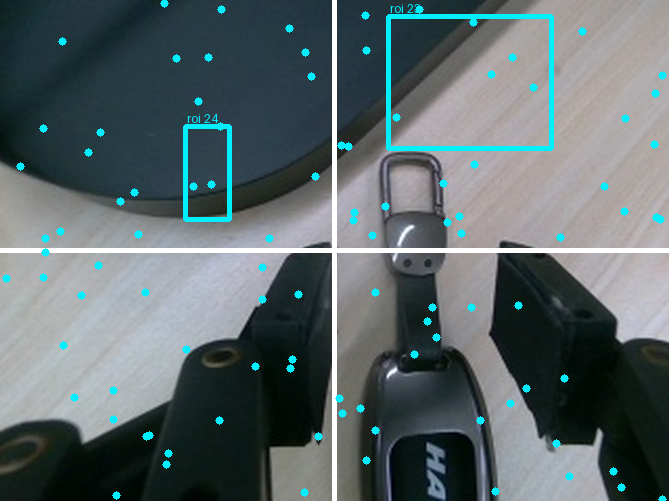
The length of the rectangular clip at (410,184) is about 4 centimetres.
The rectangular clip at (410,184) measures 2 centimetres across.
